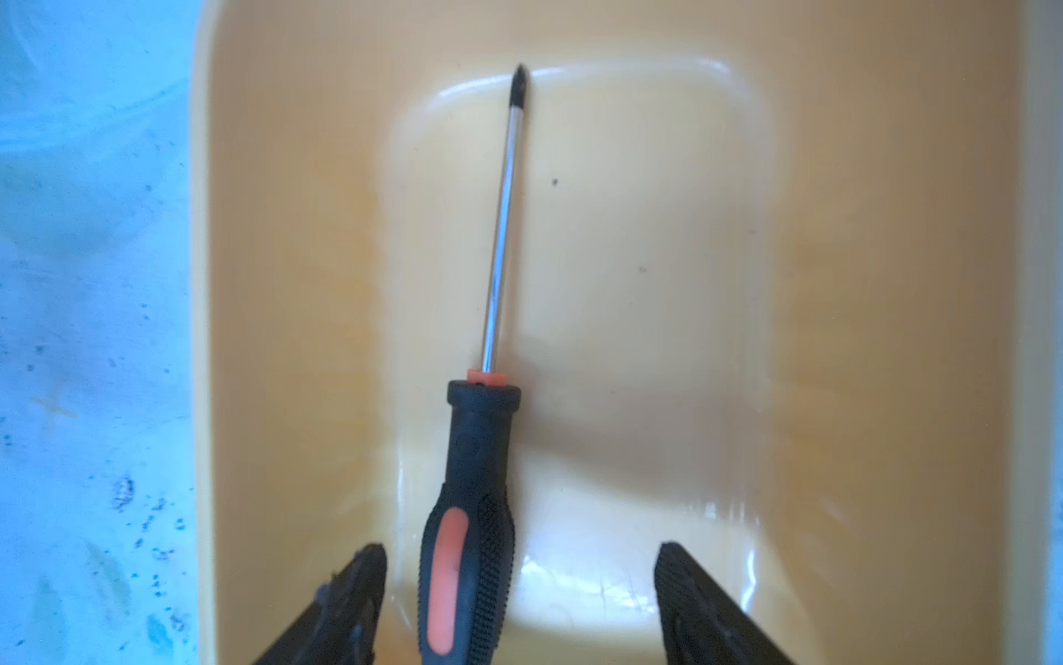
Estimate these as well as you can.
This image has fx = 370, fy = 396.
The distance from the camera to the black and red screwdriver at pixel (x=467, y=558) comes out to 11.2 cm.
